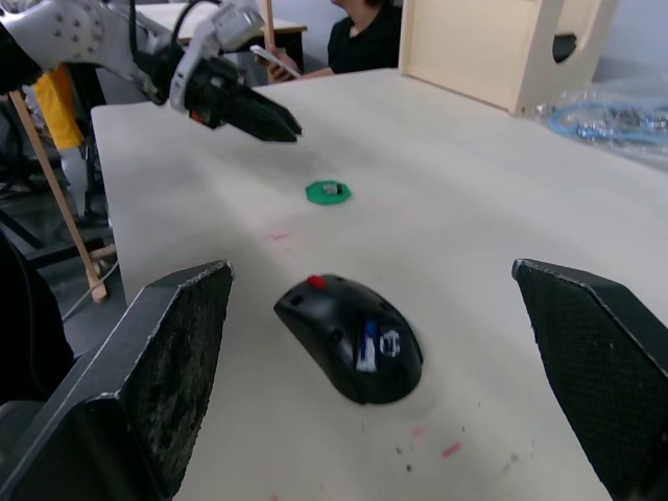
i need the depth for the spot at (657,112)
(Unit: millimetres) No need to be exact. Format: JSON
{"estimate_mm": 518}

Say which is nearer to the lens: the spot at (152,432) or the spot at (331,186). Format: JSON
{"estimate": "spot at (152,432)"}

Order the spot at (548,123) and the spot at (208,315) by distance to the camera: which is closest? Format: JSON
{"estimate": "spot at (208,315)"}

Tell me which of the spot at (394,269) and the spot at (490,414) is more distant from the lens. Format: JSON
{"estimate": "spot at (394,269)"}

